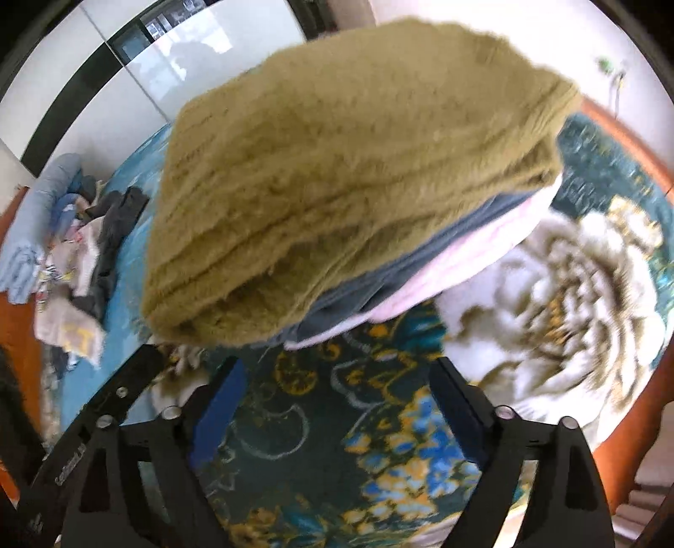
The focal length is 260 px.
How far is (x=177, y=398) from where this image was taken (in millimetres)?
236

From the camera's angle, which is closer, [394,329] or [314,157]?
[314,157]

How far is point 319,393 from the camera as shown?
195mm

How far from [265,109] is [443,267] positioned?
0.478ft

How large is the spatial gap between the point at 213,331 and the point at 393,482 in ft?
0.536

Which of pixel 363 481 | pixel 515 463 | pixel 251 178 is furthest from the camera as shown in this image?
pixel 363 481

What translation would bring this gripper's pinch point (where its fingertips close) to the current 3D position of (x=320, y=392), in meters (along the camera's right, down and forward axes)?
(-0.013, 0.044, 0.066)

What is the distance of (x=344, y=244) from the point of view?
0.354ft

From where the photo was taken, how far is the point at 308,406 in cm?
19.3

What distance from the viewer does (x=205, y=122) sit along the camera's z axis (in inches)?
4.82

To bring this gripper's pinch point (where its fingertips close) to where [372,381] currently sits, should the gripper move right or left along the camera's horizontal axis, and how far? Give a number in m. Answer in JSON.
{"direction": "right", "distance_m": 0.027}

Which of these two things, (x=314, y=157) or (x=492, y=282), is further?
(x=492, y=282)

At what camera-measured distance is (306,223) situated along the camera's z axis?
0.085 m

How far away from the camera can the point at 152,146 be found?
0.858 m

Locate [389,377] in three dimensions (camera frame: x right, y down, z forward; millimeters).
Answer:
(40, 64, 184)

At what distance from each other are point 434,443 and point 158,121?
77.22 inches

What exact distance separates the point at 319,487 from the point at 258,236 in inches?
7.53

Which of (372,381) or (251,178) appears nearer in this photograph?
(251,178)

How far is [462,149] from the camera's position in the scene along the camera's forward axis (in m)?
0.086

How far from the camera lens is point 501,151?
0.276 feet

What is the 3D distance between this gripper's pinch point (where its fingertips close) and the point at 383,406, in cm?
7.6

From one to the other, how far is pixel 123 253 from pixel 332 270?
0.607 meters

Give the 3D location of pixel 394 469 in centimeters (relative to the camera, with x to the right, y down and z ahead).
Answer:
(4.3, 13.0, 15.4)

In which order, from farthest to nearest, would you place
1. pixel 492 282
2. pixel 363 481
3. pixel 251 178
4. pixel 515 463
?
pixel 492 282 > pixel 363 481 > pixel 251 178 > pixel 515 463

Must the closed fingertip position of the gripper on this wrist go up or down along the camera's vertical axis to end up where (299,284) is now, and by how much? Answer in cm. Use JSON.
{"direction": "up", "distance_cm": 3.9}

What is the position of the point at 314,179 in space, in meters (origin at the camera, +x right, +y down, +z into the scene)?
(-0.007, -0.037, 0.081)
